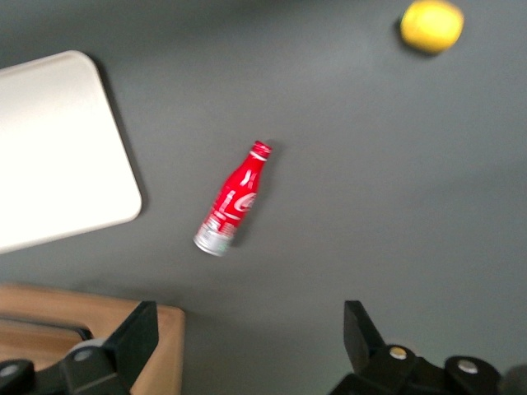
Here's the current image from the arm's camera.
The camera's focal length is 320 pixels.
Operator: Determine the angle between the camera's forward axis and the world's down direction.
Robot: 13°
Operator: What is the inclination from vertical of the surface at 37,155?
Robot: 90°
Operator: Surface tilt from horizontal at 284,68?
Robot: 0°
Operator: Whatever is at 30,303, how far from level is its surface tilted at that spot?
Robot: 89°
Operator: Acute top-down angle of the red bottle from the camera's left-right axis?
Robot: 60°
